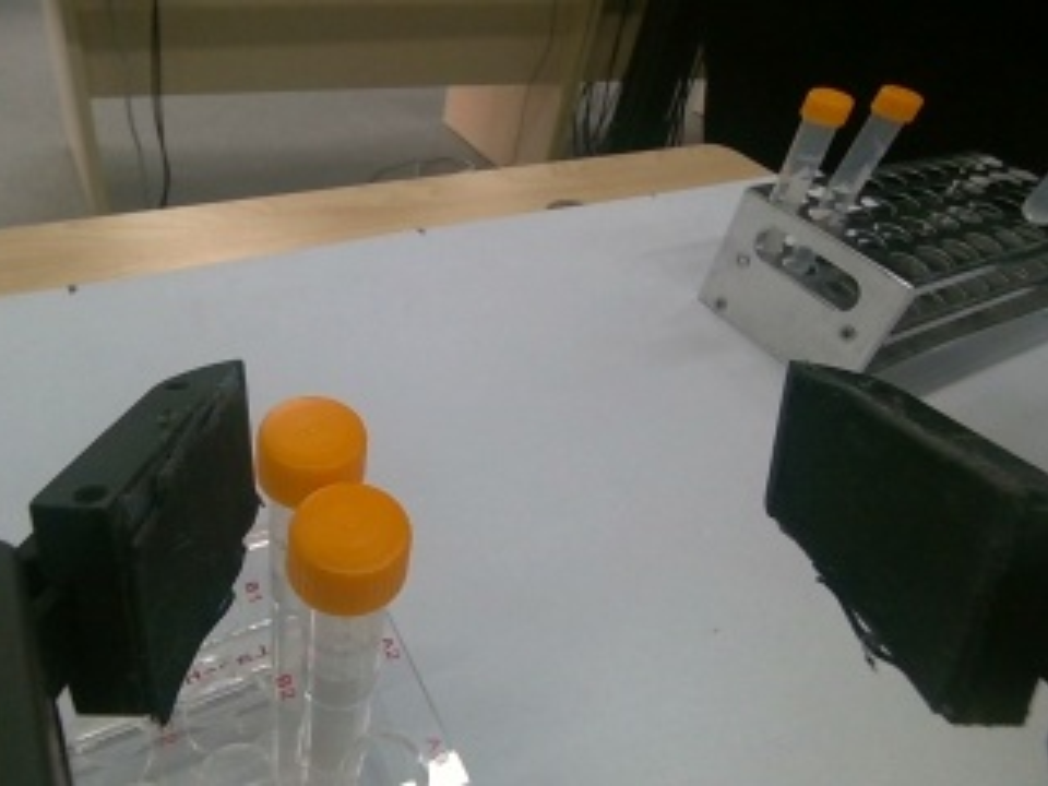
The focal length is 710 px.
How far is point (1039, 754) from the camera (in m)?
0.237
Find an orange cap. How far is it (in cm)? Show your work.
Position in the image: (348, 532)
Opposite edges: (340, 615), (356, 485)
Span in pixels = √((356 - 340)² + (615 - 485)²) = 131 px
True span ≈ 2.2 cm
Depth = focal length × true span / span in pixels = 710 × 2.2 / 131 = 11.9 cm
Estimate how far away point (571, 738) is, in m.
0.220
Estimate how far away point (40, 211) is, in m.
1.640
